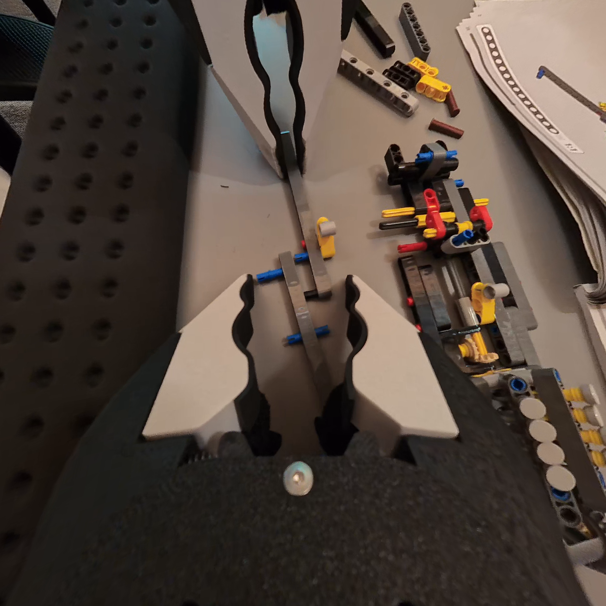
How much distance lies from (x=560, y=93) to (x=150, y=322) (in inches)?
12.54

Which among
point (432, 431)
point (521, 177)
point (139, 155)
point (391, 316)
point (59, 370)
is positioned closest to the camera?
point (432, 431)

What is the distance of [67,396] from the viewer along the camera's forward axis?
11.7cm

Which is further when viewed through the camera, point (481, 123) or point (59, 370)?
point (481, 123)

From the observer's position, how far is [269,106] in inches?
5.53

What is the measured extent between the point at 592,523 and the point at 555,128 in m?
0.22

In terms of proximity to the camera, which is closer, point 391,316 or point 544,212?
point 391,316

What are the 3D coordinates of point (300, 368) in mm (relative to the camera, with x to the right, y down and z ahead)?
(-2, 36, 141)

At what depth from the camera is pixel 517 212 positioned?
0.17 meters

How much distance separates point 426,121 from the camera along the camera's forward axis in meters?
0.18

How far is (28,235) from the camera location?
0.14 metres

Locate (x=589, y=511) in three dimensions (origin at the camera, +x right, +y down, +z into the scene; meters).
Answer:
(0.118, 0.086, 0.105)

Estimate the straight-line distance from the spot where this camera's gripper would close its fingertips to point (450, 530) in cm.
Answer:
12.4

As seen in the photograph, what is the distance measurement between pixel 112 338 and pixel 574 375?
0.24 meters

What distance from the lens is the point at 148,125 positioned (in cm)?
15.6

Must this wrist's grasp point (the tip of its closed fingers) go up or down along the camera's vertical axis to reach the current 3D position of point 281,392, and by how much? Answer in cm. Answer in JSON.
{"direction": "down", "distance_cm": 6.4}

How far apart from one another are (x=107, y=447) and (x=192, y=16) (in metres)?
0.16

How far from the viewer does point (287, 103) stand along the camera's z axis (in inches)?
7.39

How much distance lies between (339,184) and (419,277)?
0.08 m

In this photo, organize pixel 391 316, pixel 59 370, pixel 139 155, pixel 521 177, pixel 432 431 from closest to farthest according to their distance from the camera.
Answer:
pixel 432 431, pixel 391 316, pixel 59 370, pixel 139 155, pixel 521 177

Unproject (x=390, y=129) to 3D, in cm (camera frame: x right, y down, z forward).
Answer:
(6.3, -12.5, 18.3)

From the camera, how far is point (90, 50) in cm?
16.9

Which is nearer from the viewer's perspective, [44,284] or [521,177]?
[44,284]

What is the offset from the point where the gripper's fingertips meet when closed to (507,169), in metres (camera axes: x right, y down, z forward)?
(0.141, -0.077, 0.022)

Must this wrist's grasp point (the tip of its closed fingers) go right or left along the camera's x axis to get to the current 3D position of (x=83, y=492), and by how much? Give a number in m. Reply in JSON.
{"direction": "left", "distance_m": 0.043}

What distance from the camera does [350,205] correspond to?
167 mm
